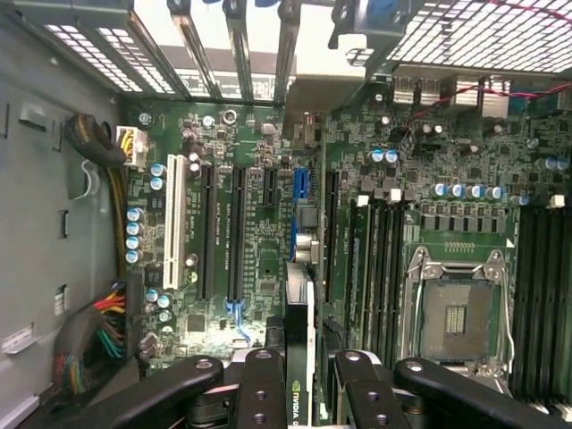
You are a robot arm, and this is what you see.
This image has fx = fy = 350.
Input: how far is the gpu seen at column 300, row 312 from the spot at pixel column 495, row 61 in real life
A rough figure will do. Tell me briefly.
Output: I get 182 millimeters.
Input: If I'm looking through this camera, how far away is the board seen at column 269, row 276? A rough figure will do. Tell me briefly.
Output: Estimated at 241 millimeters.
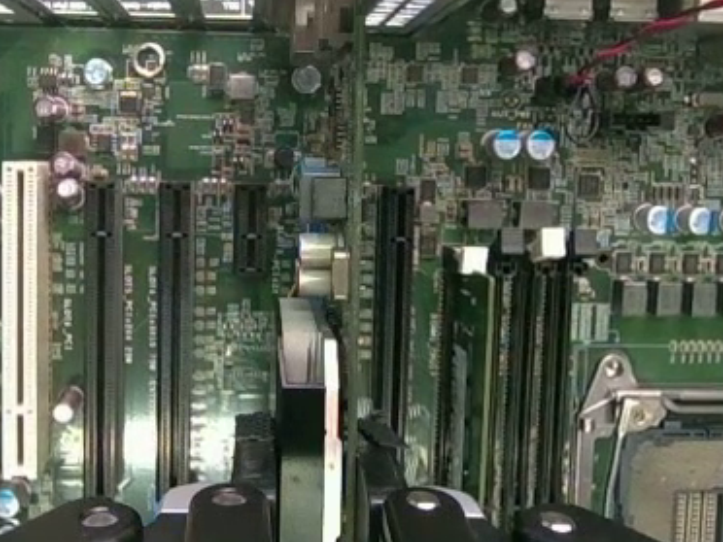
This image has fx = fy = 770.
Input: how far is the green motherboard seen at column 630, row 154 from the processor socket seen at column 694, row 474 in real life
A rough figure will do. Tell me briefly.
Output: I get 98 millimeters.
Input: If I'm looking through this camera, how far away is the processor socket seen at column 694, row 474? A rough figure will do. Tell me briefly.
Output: Estimated at 246 millimeters.
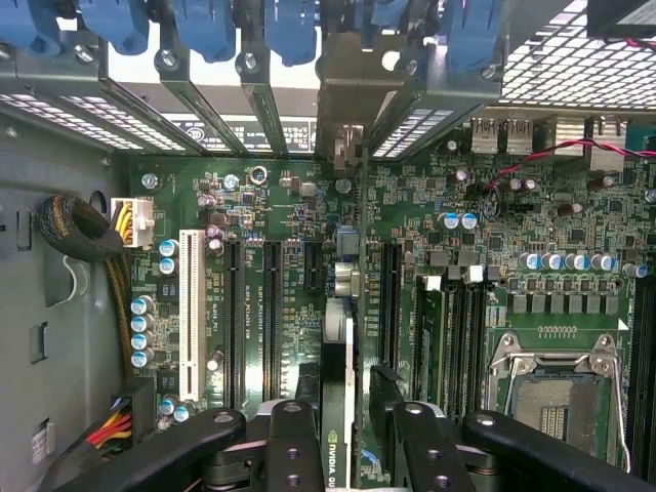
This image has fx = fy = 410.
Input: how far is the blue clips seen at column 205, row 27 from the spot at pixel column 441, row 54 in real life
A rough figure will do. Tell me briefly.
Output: I get 57 millimeters.
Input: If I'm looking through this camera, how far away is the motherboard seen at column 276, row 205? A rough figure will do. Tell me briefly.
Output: Estimated at 212 millimeters.
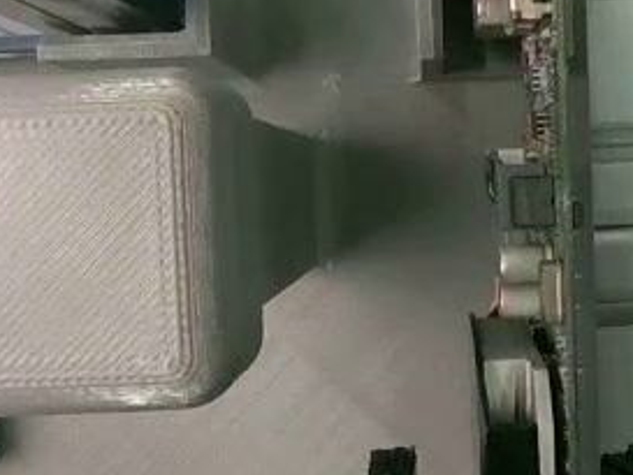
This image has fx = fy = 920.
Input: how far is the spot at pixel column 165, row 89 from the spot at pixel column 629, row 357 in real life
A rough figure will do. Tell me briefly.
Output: I get 171 millimeters.
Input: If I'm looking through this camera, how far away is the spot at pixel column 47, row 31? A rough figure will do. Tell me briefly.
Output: Estimated at 182 millimeters.
